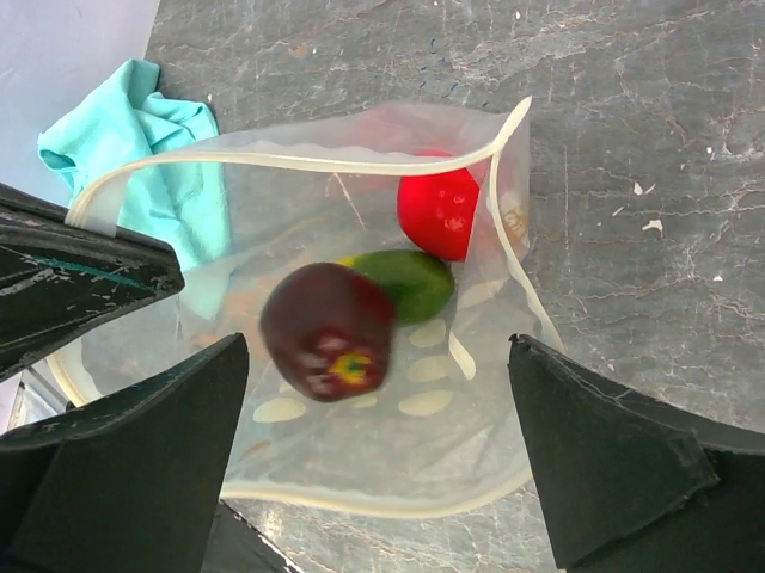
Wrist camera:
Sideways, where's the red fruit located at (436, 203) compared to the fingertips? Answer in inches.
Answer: 1.3 in right.
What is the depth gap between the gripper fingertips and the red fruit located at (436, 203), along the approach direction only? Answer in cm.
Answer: 12.2 cm.
